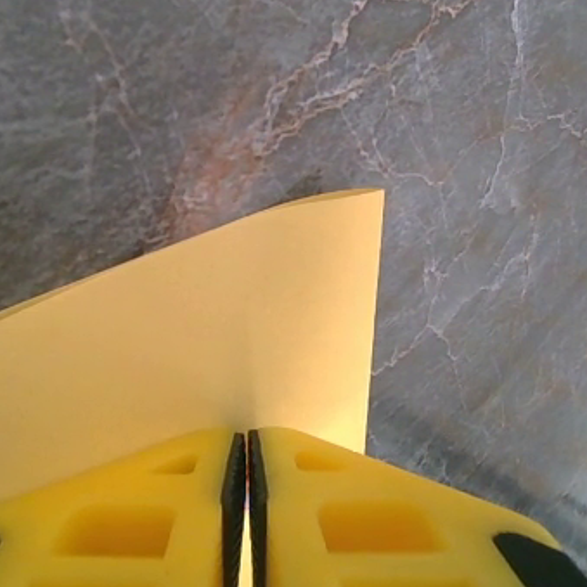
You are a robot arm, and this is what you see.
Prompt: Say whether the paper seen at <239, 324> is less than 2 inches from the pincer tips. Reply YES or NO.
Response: YES

